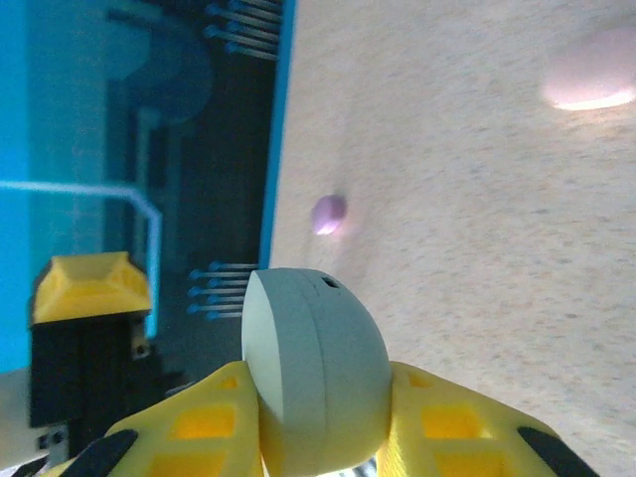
> i need the depth for the pale charging case at column 313, row 373
Measure in m.
0.077 m
> i need the depth for the spot at pixel column 432, row 406
Measure in m.
0.070 m
> i need the depth for the spot at pixel column 487, row 185
Measure in m.
0.321 m
> i need the depth for the spot at pixel column 469, row 359
Measure in m.
0.332 m
